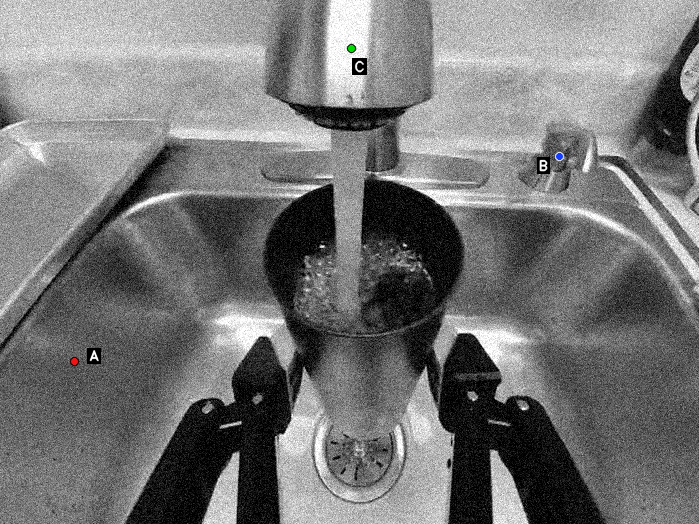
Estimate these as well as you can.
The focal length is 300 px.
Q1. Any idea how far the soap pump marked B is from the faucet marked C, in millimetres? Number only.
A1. 313

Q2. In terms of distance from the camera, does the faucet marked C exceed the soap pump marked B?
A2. no

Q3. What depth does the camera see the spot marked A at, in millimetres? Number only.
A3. 273

